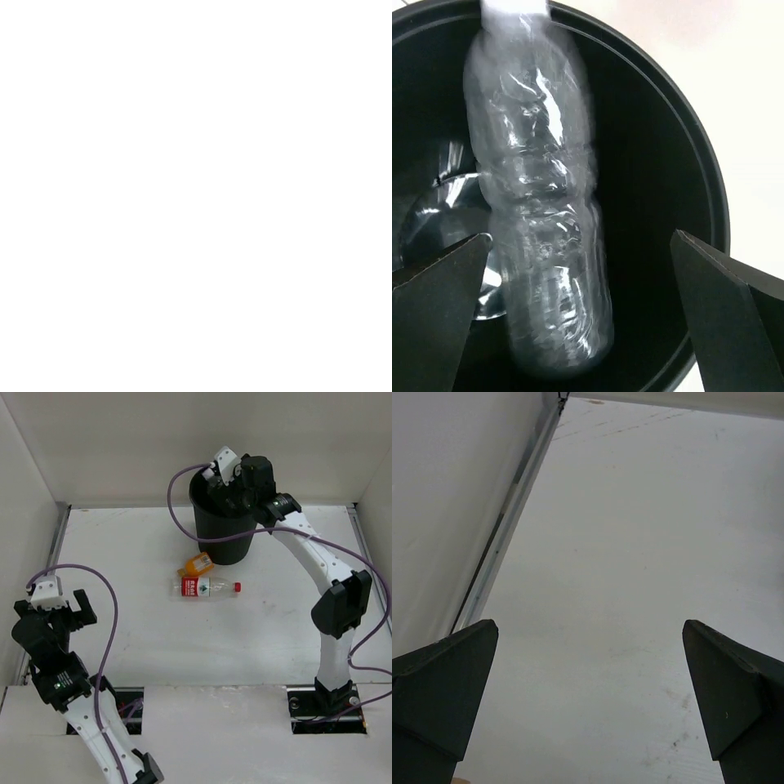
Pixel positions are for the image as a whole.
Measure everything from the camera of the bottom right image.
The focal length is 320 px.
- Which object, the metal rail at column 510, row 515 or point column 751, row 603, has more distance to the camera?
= metal rail at column 510, row 515
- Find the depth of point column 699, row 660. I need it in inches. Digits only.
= 5.0
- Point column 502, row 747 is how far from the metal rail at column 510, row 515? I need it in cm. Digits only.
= 37.4
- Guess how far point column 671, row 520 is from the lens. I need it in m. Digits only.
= 0.490
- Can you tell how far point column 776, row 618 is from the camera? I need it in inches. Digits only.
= 16.0
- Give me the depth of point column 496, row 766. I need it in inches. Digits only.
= 14.1
